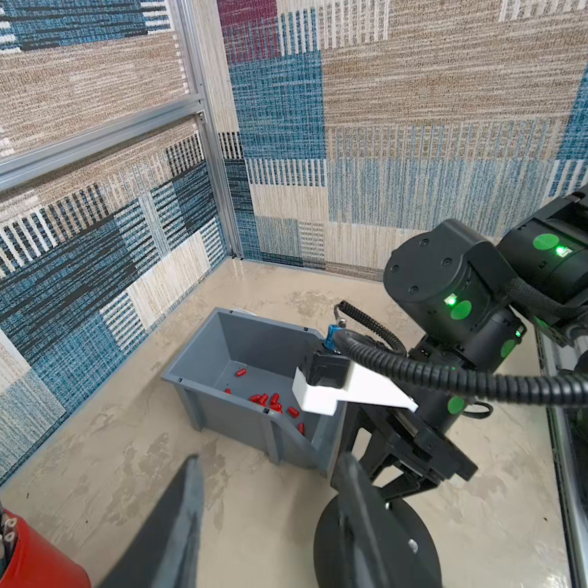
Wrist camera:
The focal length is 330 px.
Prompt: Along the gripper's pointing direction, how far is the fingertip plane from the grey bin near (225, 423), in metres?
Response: 0.281 metres

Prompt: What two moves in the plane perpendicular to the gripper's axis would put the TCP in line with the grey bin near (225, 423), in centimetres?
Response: left by 7.0 centimetres, then down by 29.6 centimetres

